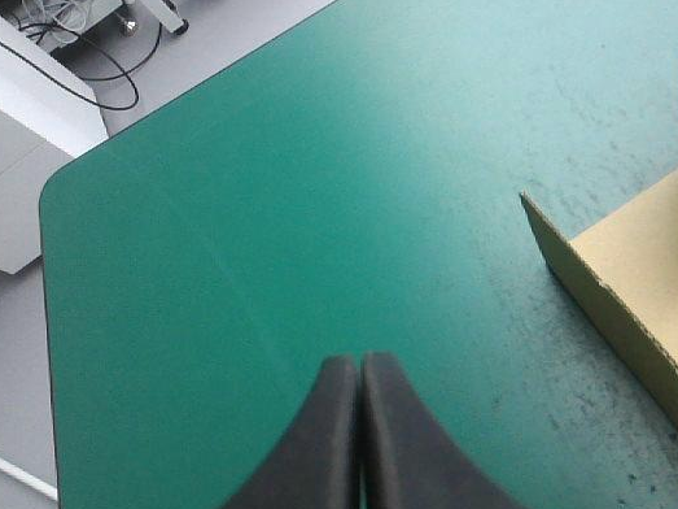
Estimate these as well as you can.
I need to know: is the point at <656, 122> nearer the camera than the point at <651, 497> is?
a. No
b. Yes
a
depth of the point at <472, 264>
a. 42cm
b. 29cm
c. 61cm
a
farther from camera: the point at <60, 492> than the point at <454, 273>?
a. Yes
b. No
a
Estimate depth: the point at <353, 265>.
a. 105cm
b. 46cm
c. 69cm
b
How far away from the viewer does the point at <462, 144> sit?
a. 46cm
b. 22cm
a
